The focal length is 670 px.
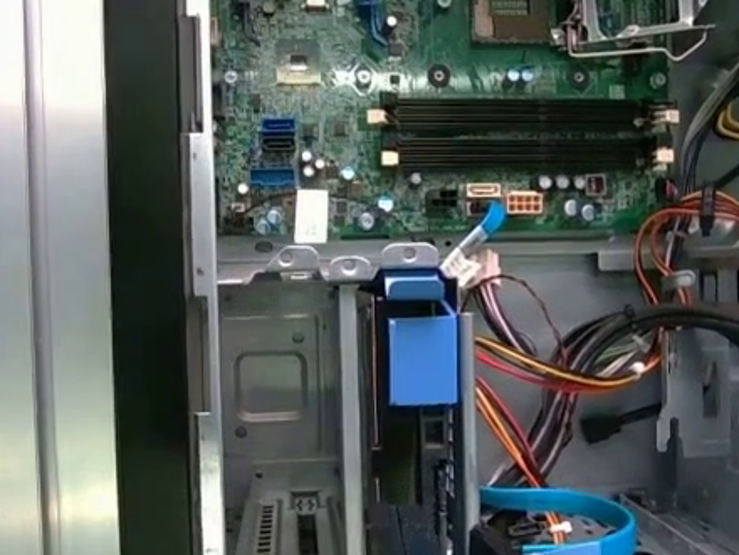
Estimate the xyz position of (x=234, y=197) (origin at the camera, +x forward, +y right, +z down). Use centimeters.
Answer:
(32.7, -6.7, -3.9)

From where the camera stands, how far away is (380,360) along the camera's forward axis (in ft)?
0.659

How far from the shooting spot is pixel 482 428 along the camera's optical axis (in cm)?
35.6

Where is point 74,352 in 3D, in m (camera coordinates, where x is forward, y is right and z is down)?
(0.339, -0.152, 0.038)

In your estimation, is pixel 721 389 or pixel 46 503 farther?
pixel 46 503

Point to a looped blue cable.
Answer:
(575, 502)

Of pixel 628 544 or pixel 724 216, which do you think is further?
pixel 724 216

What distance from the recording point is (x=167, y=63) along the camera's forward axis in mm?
172

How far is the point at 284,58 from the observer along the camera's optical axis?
0.328 m

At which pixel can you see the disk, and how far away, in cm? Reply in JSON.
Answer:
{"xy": [414, 476], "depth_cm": 20.2}

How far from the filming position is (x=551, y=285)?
0.358 m

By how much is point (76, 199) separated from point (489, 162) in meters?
0.212

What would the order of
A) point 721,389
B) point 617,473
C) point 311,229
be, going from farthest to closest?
point 617,473 > point 721,389 > point 311,229

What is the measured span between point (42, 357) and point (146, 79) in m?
0.219

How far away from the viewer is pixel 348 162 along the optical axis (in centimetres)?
33.3

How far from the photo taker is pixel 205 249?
18.1cm

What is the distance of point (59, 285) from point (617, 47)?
314 millimetres

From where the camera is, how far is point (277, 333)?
346mm

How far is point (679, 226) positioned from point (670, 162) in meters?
0.033
